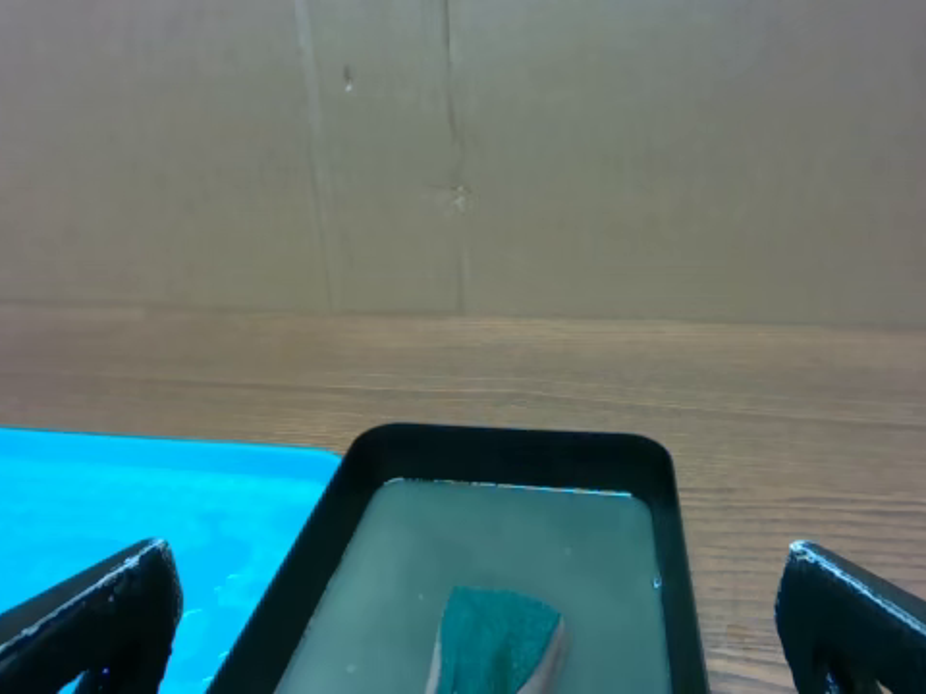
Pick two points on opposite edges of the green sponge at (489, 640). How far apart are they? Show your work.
Real span ≈ 5.6 cm
Edge pixels: (438, 640), (564, 640)
Span in pixels = 564 − 438 = 126 px
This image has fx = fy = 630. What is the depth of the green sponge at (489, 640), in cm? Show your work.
Distance from the camera = focal length × real span / span in pixels = 630 × 5.6 / 126 = 28.0 cm
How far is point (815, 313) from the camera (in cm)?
58.1
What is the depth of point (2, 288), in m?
0.766
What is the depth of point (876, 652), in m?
0.072
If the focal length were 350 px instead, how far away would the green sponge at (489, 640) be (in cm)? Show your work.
Distance from the camera = focal length × real span / span in pixels = 350 × 5.6 / 126 = 15.6 cm
